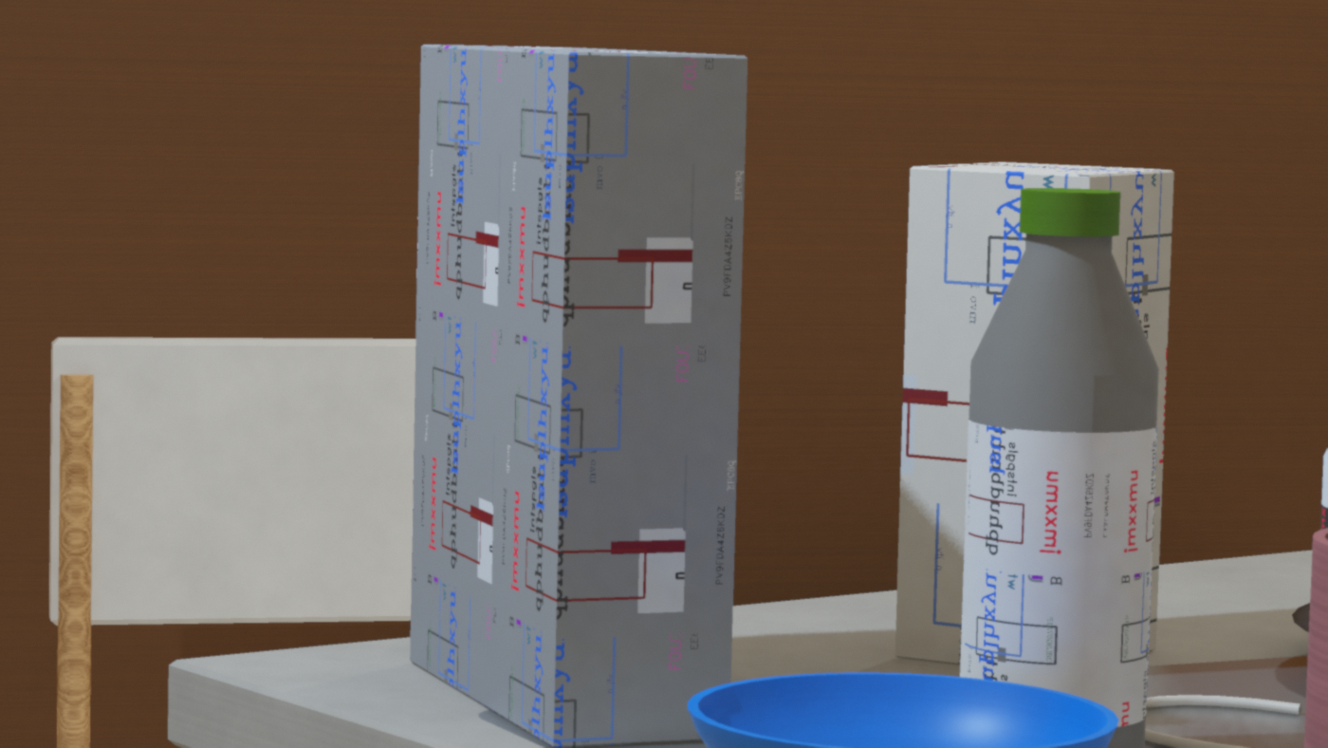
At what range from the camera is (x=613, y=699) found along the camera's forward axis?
1.13 meters

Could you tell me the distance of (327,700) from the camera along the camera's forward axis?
3.926 feet

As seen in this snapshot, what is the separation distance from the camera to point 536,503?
1.14m

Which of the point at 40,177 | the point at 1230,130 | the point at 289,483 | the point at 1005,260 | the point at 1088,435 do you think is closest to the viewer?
the point at 1088,435

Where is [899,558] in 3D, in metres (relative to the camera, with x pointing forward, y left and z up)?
(1.298, -0.083, -0.065)

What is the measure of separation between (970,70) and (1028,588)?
9.653 feet

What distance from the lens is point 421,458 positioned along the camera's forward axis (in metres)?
1.25

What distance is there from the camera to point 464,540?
120.8 cm

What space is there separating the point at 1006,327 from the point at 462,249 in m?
0.20

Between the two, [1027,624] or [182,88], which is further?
[182,88]

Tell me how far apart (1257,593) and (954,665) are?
0.23 metres

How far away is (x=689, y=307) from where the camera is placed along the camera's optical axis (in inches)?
44.32

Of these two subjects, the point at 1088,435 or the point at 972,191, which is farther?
the point at 972,191

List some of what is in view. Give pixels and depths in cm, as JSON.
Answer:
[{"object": "box", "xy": [578, 383], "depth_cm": 111.6}]

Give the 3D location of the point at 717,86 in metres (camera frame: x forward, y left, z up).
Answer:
(1.122, -0.016, 0.087)

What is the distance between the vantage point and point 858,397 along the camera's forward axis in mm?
4010

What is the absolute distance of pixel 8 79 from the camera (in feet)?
12.36

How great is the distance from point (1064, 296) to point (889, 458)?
2935 mm
